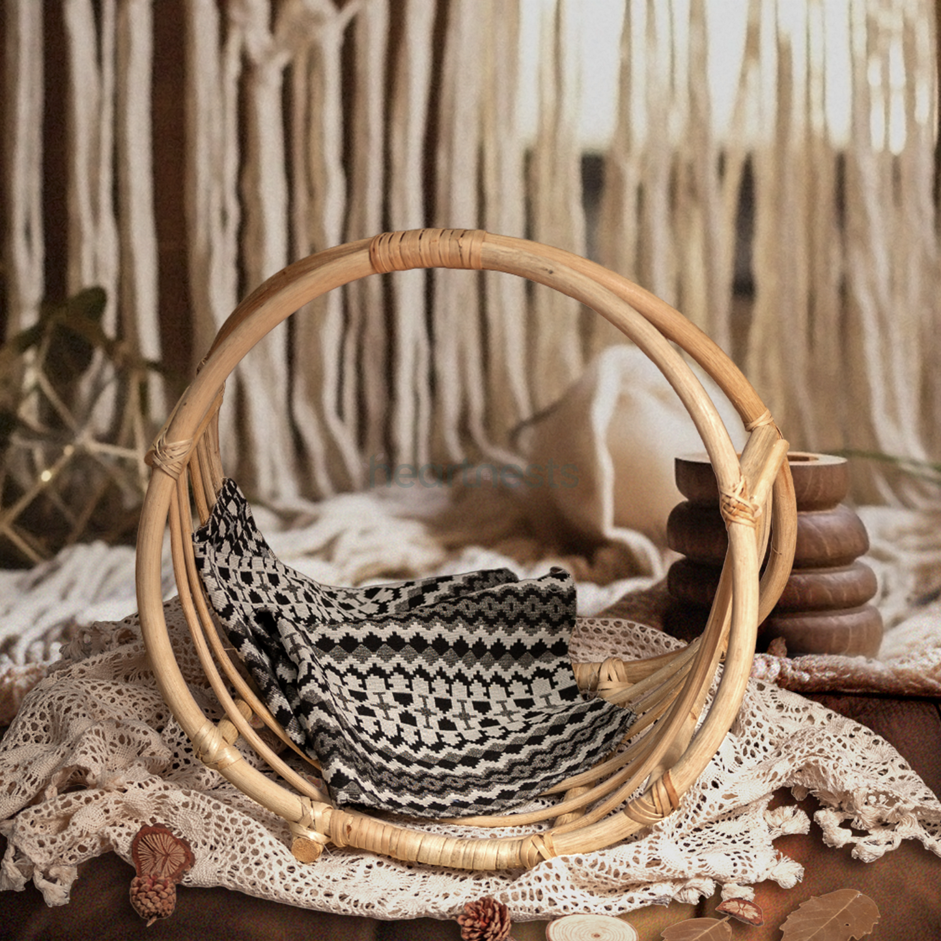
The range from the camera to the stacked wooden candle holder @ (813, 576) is 1.2m.
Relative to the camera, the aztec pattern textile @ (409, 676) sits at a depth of 1.1m.
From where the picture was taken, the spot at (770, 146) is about 1.5m away.
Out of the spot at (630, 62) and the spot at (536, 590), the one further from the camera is the spot at (630, 62).
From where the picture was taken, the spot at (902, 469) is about 1.5m away.
